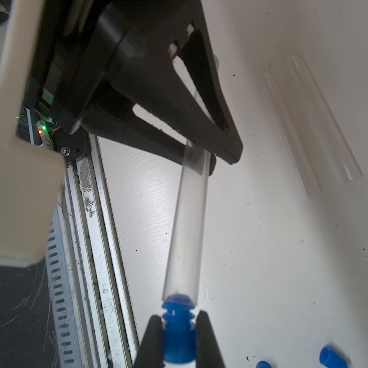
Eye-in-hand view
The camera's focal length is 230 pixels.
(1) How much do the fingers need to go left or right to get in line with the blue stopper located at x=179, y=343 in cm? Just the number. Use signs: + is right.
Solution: +0.2
